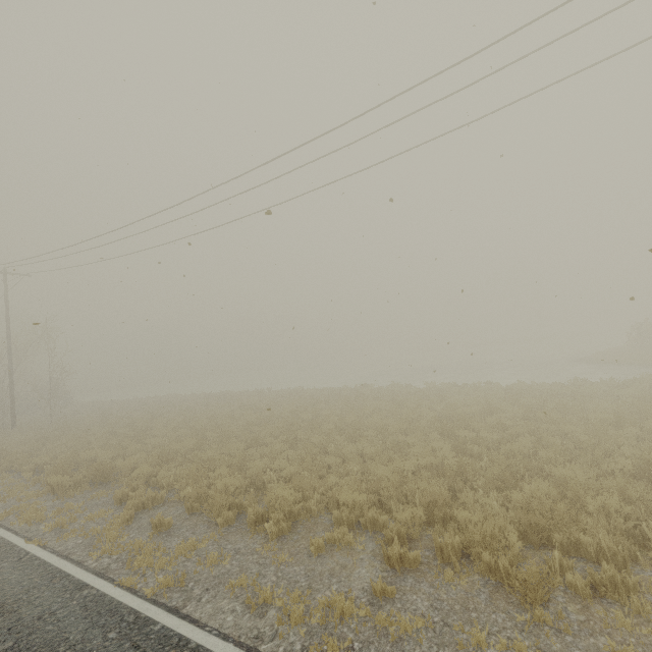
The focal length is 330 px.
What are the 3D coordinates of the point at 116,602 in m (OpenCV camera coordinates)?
(-3.18, 4.20, 4.95)

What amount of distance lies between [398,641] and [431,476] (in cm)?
472

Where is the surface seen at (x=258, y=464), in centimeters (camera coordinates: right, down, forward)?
(-207, 423, 998)

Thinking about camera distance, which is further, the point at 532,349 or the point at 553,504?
the point at 532,349

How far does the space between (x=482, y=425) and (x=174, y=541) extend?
9.47 m

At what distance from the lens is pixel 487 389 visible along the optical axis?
60.1 ft

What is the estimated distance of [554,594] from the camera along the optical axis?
4367 mm

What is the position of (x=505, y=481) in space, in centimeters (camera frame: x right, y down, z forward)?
(394, 341, 715)

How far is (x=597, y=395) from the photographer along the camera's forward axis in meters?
14.0

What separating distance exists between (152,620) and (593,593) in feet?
19.5

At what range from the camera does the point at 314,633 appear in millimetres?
4188

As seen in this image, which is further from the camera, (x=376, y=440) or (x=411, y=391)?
(x=411, y=391)

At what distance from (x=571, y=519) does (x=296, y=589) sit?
4.97m

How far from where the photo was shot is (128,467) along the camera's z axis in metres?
11.2

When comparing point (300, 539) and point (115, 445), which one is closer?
point (300, 539)

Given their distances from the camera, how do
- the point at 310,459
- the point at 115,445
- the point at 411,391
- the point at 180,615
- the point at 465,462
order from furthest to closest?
the point at 411,391
the point at 115,445
the point at 310,459
the point at 465,462
the point at 180,615

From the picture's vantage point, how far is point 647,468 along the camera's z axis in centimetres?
696

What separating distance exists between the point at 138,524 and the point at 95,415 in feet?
81.9

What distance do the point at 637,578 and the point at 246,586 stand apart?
5401mm

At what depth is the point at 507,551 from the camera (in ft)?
16.8

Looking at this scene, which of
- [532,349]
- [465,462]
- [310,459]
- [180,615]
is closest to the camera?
[180,615]
